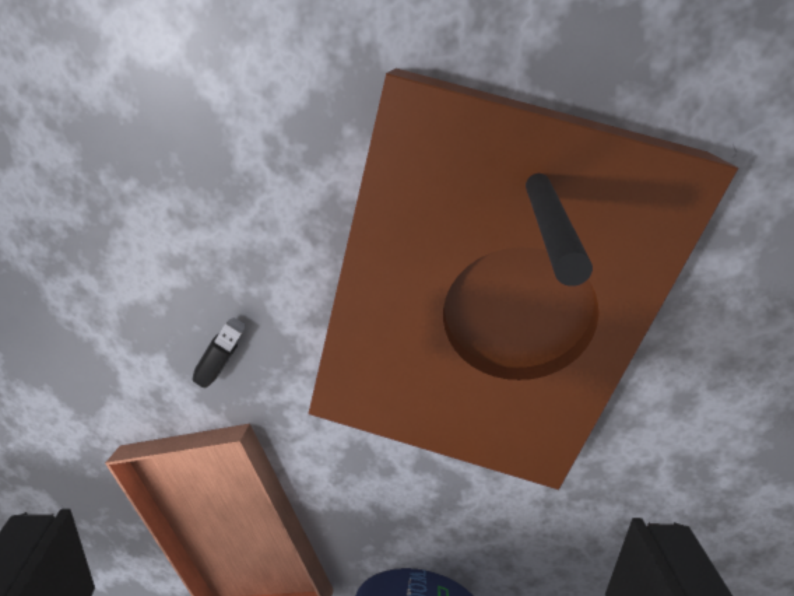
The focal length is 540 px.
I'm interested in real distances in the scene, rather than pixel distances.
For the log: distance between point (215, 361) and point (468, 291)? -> Approx. 117 mm
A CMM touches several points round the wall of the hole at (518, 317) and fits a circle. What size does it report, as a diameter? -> Approx. 54 mm
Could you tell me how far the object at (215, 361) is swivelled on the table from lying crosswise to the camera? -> Approx. 56 degrees
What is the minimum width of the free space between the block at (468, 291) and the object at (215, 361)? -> Approx. 38 mm
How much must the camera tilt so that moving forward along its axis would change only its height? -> Approx. 27 degrees
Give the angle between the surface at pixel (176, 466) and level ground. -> Approx. 0 degrees
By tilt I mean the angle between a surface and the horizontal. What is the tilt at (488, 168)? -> Approx. 0 degrees
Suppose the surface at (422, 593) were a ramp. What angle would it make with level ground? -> Approx. 81 degrees
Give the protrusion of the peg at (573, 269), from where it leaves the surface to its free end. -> Approx. 68 mm
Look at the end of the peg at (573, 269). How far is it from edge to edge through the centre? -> Approx. 7 mm
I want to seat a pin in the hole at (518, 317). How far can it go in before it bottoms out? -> Approx. 9 mm
